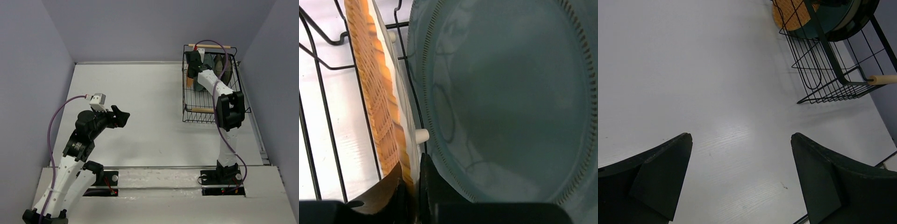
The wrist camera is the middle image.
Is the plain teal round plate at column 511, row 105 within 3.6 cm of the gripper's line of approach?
no
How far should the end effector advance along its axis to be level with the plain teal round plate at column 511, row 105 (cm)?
1.8 cm
